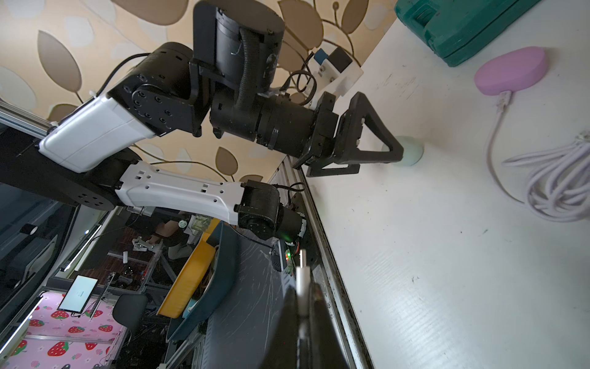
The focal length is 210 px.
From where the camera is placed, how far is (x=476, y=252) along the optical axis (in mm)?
203

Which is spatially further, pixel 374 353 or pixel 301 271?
pixel 374 353

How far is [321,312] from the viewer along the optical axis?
7.6cm

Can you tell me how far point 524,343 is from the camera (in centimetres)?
15.9

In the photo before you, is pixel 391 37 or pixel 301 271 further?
pixel 391 37

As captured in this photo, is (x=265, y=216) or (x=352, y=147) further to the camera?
(x=265, y=216)

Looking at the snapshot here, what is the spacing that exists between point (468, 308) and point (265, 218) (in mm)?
282

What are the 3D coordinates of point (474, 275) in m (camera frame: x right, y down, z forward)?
(0.166, 0.085, 0.197)

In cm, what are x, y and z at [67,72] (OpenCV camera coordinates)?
(-55.1, -23.8, 48.9)

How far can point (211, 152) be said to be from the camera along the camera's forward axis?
65.0cm

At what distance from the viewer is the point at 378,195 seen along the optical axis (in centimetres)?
32.4

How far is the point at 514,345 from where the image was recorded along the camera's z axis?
162mm

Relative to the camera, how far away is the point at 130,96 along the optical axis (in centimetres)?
20.9

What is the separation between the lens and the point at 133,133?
232 mm

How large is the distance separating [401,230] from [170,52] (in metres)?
0.33

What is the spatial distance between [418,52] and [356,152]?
0.31 meters

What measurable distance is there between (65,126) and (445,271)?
44.0 cm

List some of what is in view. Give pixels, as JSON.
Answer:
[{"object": "white cable plug", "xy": [300, 280]}]
